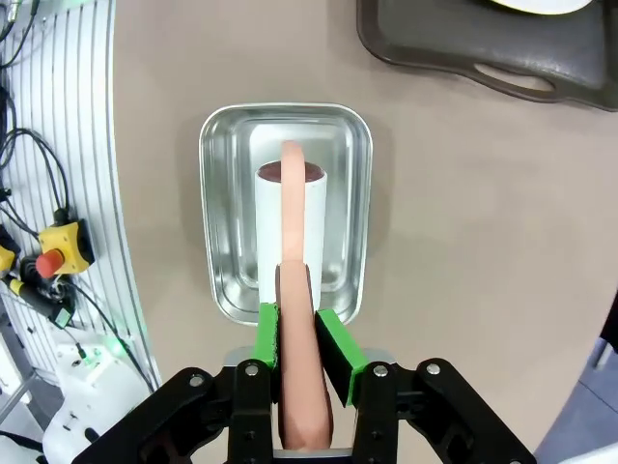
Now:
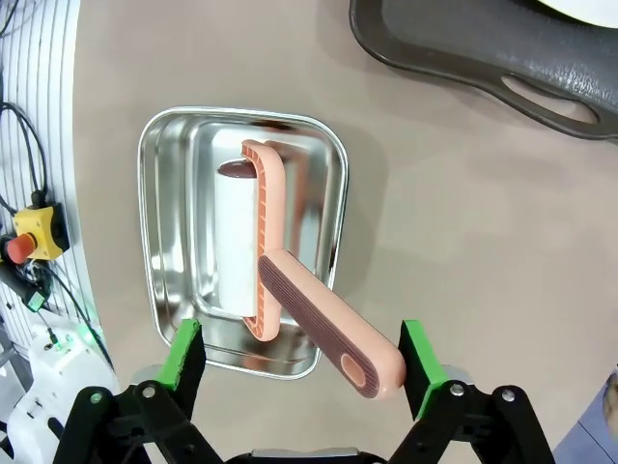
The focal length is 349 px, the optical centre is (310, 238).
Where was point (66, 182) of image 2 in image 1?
[89, 197]
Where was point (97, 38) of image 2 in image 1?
[134, 55]
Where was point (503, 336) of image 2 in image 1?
[505, 278]
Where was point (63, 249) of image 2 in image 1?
[89, 263]
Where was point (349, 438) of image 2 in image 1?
hidden
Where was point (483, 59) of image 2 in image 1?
[458, 52]
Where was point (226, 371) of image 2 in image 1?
hidden
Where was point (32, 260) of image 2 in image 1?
[57, 276]
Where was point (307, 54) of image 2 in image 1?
[323, 60]
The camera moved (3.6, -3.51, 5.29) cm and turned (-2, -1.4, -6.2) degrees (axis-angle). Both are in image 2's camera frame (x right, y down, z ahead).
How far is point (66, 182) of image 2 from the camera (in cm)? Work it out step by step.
Match in image 1: (89, 197)
Lens distortion: too large to triangulate
Depth: about 43.5 cm
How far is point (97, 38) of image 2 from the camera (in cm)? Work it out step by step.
Match in image 1: (134, 55)
Lens distortion: too large to triangulate
Depth: about 21.6 cm
